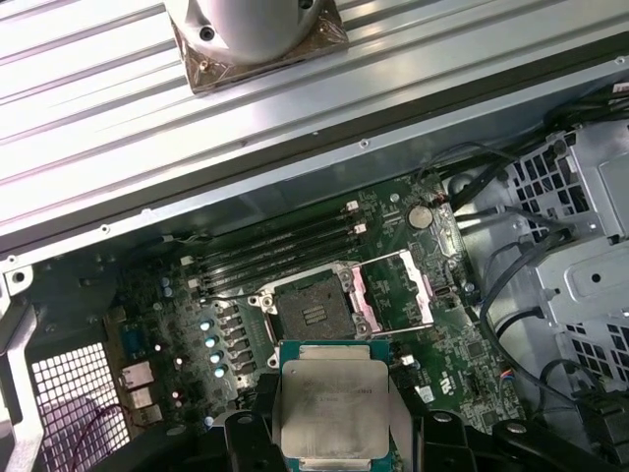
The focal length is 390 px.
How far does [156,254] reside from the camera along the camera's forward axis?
1.098 ft

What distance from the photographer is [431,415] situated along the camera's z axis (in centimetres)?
11.6

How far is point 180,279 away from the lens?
1.121ft

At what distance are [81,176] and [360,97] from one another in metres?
0.28

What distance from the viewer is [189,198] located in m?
0.20

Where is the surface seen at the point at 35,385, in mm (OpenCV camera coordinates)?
(-159, 84, 222)

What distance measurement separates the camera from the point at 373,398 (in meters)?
0.15

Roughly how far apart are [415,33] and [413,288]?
0.25m

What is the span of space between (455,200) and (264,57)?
0.22 m

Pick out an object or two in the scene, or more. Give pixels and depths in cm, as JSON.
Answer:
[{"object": "cpu cover", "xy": [393, 291], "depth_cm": 33.8}]

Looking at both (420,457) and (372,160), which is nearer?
(420,457)

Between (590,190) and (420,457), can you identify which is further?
(590,190)

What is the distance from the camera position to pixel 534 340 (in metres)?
0.35

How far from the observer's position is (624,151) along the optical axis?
261 mm

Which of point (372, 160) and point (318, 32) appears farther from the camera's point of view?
point (318, 32)

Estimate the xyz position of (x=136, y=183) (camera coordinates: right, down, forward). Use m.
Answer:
(-0.166, -0.054, 0.366)

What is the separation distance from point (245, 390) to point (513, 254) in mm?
267

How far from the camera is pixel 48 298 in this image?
22.4 cm
